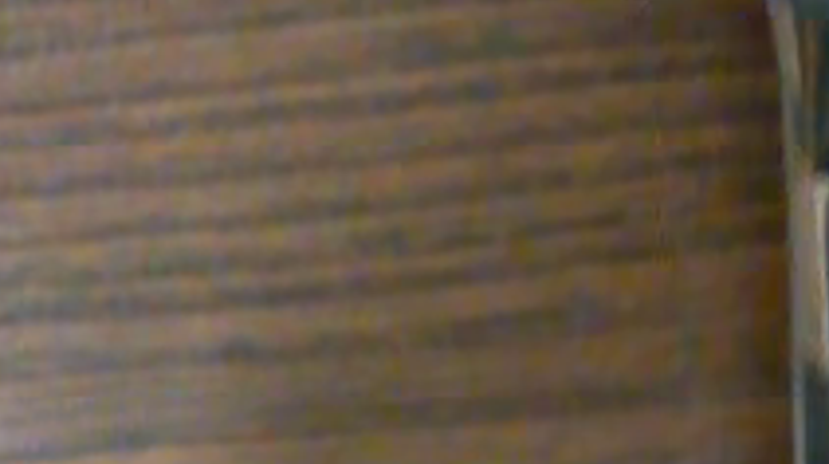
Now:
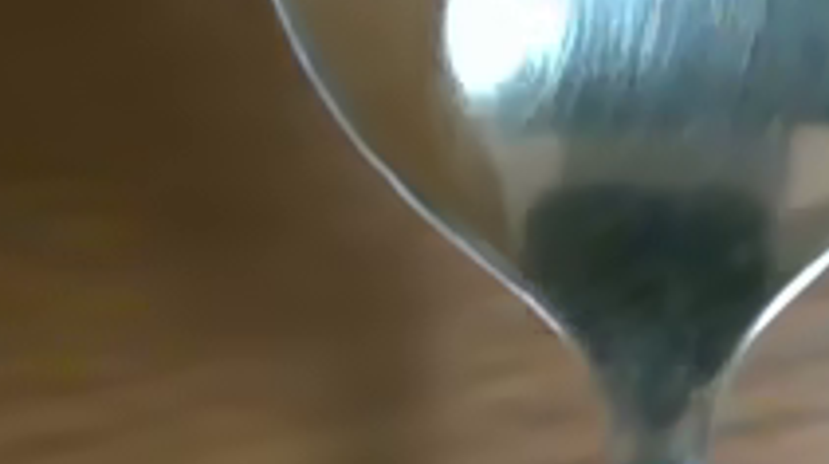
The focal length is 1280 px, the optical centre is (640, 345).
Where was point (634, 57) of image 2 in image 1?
out of view
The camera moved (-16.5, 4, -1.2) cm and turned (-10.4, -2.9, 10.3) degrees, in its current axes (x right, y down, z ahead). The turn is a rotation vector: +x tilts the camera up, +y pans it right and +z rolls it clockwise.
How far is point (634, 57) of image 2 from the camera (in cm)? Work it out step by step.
Same point in image 1: out of view, so can't triangulate
Depth by eye ≈ 6.5 cm
